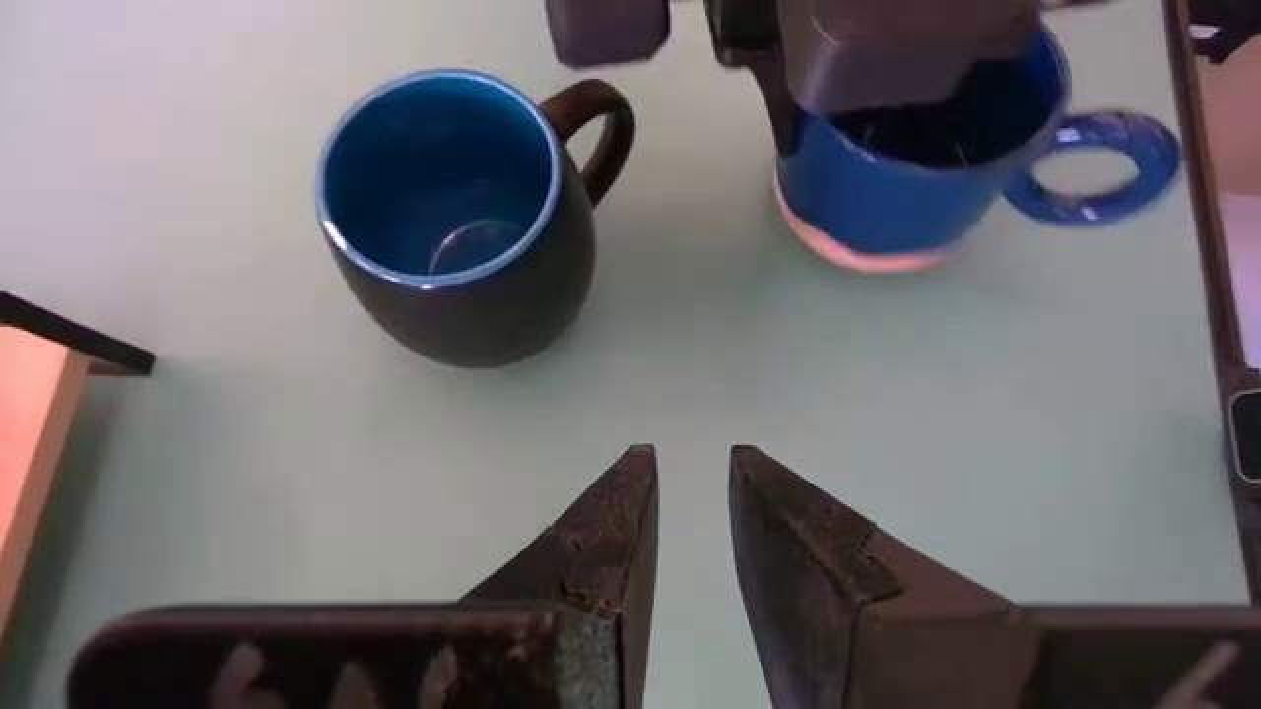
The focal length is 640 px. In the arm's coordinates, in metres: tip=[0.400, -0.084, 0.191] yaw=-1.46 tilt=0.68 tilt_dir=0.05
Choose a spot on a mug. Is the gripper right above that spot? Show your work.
Mug: at (458, 197)
Going straight down, the gripper lands at: (639, 538)
Error right in the picture ≈ -0.085 m
Error up in the picture ≈ 0.146 m
Picture right, in the arm's axes = (cos(yaw), sin(yaw)) = (cos(-1.46), sin(-1.46)) = (0.111, -0.994)
Picture up, in the arm's axes = (-sin(yaw), cos(yaw)) = (0.994, 0.111)
Move = error right * picture right + error up * picture up = -0.085 * (0.111, -0.994) + 0.146 * (0.994, 0.111) = (0.136, 0.101) m
Target = tip + move = (0.400, -0.084) + (0.136, 0.101) = (0.536, 0.017) m
Distance to move = sqrt(0.136^2 + 0.101^2) = 0.169 m
Lined up (within 0.02 m)? 0.169 >= 0.02, so no
